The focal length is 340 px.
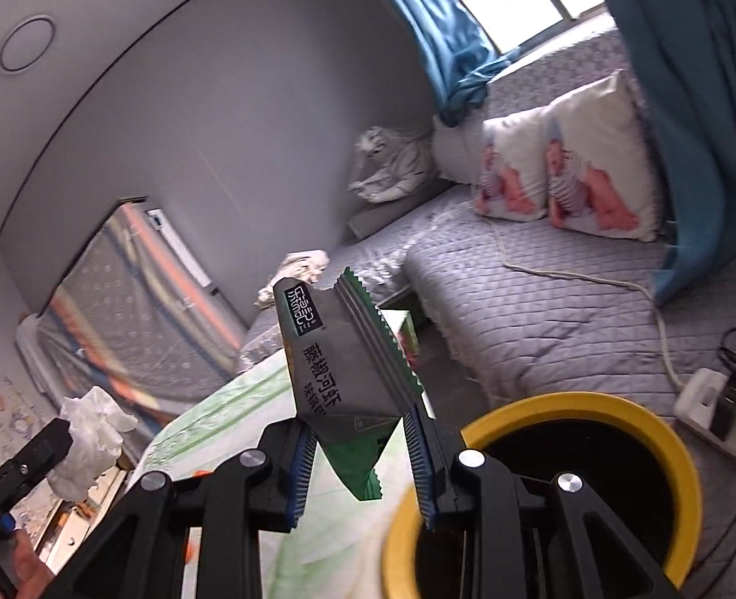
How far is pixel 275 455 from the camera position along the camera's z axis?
8.1 cm

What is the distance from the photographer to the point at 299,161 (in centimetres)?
222.5

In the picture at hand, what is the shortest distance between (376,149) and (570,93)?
1.478 m

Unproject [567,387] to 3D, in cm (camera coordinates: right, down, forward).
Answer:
(28.8, 12.4, 41.0)

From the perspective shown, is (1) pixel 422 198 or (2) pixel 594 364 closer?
(2) pixel 594 364

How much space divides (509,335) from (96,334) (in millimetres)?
2658

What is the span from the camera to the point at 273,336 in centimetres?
155.9

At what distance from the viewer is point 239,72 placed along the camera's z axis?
1937 mm

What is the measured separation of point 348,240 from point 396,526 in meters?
2.209

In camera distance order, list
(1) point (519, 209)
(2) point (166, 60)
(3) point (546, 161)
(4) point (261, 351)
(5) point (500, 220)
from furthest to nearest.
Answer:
(2) point (166, 60) > (4) point (261, 351) > (5) point (500, 220) > (1) point (519, 209) > (3) point (546, 161)

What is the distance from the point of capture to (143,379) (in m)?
2.037

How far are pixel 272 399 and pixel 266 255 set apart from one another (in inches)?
77.10

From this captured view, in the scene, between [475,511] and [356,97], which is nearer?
[475,511]

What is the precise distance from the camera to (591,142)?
60.0 cm

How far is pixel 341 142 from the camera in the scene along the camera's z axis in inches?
86.97

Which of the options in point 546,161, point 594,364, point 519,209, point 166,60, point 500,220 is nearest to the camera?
point 594,364

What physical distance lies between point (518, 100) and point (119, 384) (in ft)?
10.055

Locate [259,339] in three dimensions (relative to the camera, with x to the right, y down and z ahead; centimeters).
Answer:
(-54.1, 19.4, 159.6)

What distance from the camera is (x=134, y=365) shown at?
1998mm

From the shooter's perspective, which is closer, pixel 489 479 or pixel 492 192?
pixel 489 479

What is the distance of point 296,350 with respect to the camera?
107 mm

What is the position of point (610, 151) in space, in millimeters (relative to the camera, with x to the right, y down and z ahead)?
(551, -339, 558)

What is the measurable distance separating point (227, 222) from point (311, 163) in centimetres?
75.6
